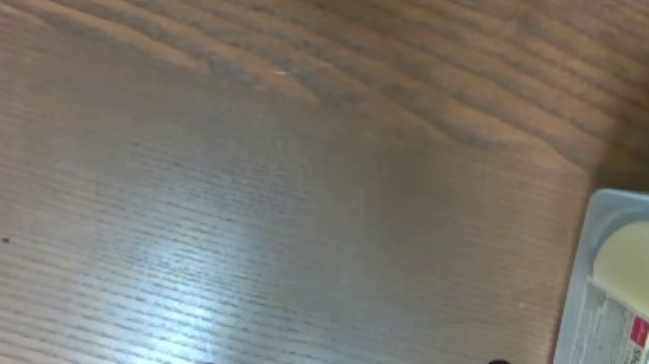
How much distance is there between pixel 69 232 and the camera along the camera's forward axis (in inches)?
11.35

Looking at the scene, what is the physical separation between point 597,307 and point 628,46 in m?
0.146

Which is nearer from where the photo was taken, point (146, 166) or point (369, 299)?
point (146, 166)

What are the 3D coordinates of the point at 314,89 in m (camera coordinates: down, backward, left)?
(-0.048, -0.287, 0.005)

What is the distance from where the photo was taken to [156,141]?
28.5 centimetres

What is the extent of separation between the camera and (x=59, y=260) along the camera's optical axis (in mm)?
290

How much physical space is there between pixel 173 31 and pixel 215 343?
0.555ft

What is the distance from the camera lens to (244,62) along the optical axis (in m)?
0.282

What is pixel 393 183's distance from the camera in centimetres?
30.0

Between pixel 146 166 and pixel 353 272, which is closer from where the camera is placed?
pixel 146 166

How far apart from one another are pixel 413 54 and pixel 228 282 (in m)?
0.159

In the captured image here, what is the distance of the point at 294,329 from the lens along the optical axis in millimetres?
309

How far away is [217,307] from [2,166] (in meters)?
0.131

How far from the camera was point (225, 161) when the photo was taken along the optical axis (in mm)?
289

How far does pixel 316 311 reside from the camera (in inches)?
12.14

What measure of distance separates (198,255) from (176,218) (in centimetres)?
2.3

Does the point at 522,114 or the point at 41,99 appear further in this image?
the point at 522,114

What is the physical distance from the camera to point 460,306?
1.037 ft

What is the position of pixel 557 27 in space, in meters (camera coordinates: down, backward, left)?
(-0.084, -0.293, -0.127)

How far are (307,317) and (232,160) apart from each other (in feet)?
0.323

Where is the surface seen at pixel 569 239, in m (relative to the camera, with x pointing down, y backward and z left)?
(0.034, -0.314, -0.144)
